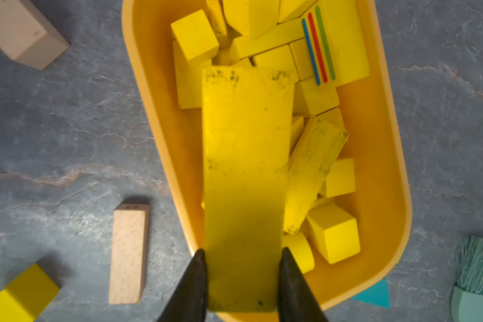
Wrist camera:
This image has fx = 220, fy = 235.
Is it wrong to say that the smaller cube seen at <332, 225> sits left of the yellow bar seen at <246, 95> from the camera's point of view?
Yes.
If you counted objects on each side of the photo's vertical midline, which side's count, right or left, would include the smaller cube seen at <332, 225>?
Right.
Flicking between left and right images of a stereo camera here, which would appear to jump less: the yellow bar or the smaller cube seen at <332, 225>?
The smaller cube.
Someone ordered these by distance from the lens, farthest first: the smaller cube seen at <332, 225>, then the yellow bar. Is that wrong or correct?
Correct.
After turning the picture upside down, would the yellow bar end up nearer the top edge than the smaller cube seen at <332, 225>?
No.
